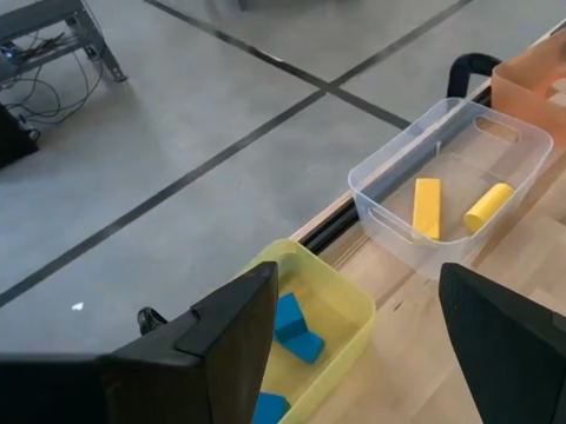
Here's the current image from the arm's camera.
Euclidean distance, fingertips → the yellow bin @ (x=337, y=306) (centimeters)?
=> 28.9 centimeters
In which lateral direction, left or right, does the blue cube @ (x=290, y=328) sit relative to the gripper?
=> left
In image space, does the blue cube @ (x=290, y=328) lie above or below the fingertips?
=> below
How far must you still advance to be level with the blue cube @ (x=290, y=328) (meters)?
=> 0.194 meters
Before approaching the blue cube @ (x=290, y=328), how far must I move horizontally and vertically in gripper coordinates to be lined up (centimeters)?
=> left: 4.8 centimeters; down: 15.9 centimeters
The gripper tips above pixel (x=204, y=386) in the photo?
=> yes
